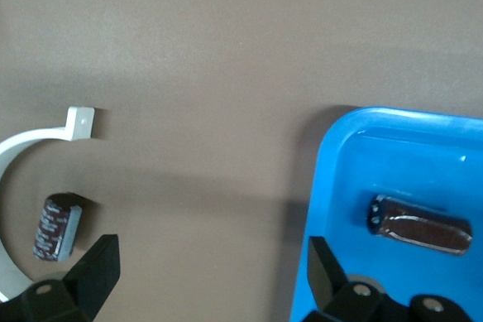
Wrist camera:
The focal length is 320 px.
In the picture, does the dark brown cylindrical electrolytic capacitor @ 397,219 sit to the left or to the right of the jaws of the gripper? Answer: right
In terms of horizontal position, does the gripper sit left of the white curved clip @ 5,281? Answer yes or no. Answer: no
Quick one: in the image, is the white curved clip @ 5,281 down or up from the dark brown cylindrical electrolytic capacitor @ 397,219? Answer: down
